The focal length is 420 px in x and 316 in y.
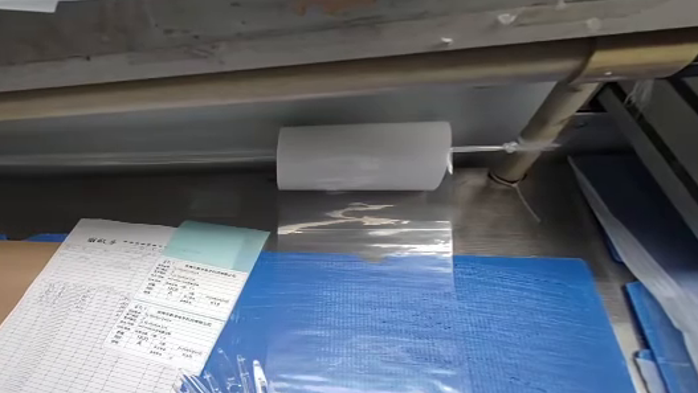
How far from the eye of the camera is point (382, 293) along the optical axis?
0.41 m

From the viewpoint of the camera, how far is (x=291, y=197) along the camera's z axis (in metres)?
0.47

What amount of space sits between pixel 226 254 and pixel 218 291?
5.8 centimetres

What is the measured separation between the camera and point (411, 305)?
399mm

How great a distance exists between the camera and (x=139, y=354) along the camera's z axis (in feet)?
1.06

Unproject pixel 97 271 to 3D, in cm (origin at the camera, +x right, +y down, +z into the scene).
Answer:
(-26.3, 10.0, 39.0)

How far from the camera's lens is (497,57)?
21.0cm

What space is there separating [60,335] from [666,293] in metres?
0.54

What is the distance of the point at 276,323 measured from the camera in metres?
0.37

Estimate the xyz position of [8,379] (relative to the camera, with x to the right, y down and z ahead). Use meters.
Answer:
(-0.306, 0.219, 0.284)

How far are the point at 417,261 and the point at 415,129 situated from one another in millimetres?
169

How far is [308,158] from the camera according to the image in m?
0.45

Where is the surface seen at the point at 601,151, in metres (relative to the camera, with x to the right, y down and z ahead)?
(0.256, -0.053, 0.579)

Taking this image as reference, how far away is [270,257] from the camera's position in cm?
42.9

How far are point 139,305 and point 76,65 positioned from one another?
0.969ft

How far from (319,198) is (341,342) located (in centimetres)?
20.7

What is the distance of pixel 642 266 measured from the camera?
44.4 cm
